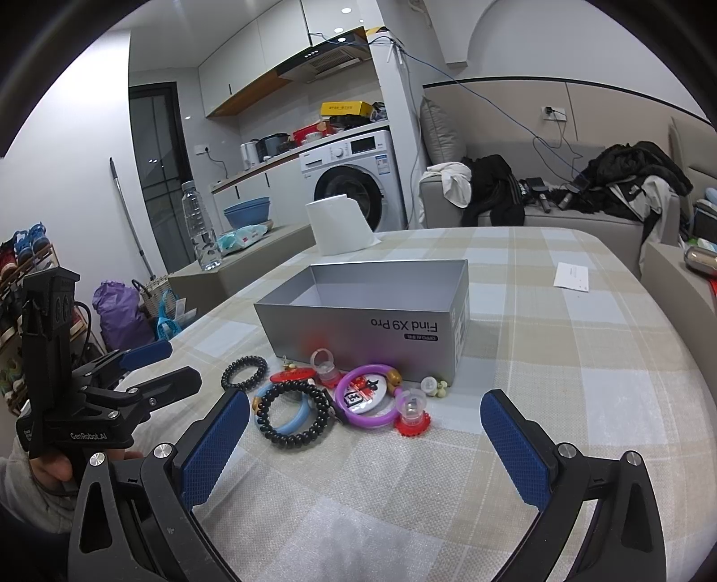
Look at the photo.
How far back from the lens is the paper slip at (x=572, y=276)? Report lengths in cm. Use a full sentence.

The camera is separated from the paper slip at (x=572, y=276) by 29.3 centimetres.

So how far away from us is the open grey box at (x=372, y=323) in this picture? Report lengths in cm. Use a full sentence.

The picture puts the open grey box at (x=372, y=323) at a depth of 19.5 centimetres.

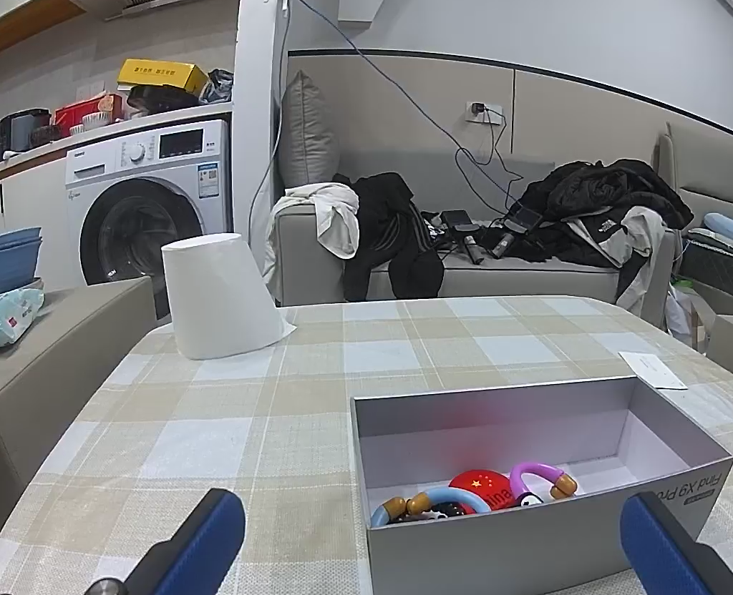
How far back from the lens is the desk at (x=258, y=430)? Report lengths in cm. Use a full sentence.

The camera is separated from the desk at (x=258, y=430) by 31.2 centimetres.

So how far away from us is point (x=200, y=376) in this picture? Report lengths in cm. Use a full sentence.

The picture puts point (x=200, y=376) at a depth of 40.3 centimetres.

